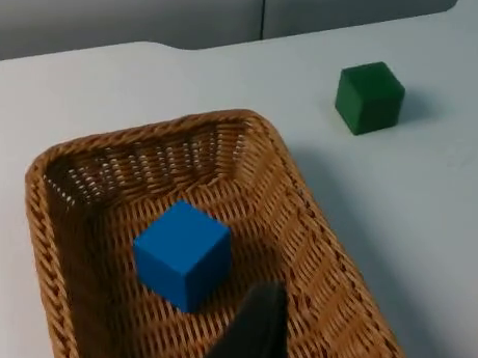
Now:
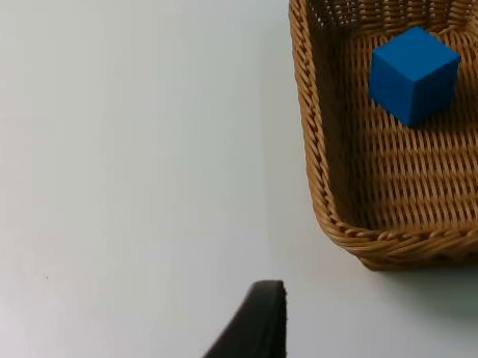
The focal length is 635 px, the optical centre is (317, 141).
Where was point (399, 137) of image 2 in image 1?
[179, 328]
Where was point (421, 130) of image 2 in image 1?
[203, 313]
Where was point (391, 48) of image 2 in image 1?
[155, 234]
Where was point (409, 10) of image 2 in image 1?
[173, 167]
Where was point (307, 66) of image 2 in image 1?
[54, 281]
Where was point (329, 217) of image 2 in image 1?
out of view
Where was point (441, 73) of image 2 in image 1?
[212, 253]
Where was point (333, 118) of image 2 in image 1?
[98, 325]
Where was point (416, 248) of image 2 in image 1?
out of view
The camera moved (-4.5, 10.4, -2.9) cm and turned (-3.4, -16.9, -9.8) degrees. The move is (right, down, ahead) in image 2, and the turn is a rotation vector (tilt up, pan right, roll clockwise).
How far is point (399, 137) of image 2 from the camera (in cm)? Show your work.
Match in image 1: (179, 328)
Lens distortion: small
Corrected for the turn = (179, 328) rotated by (3.4, 16.9, 9.8) degrees = (343, 274)
Parallax in y = 274 - 137 = 137 px
Pixels from centre = 274 - 141 = 133 px
Depth = (focal length * move down - pixels from centre * move ahead) / parallax = (635 * 10.4 - 133 * (-2.9)) / 137 = (6604 - (-385.7)) / 137 = 6989.7 / 137 = 51.0 cm
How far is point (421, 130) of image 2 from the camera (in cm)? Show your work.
Match in image 1: (203, 313)
Lens distortion: small
Corrected for the turn = (203, 313) rotated by (3.4, 16.9, 9.8) degrees = (368, 265)
Parallax in y = 265 - 130 = 135 px
Pixels from centre = 265 - 141 = 124 px
Depth = (focal length * move down - pixels from centre * move ahead) / parallax = (635 * 10.4 - 124 * (-2.9)) / 135 = (6604 - (-359.6)) / 135 = 6963.6 / 135 = 51.6 cm
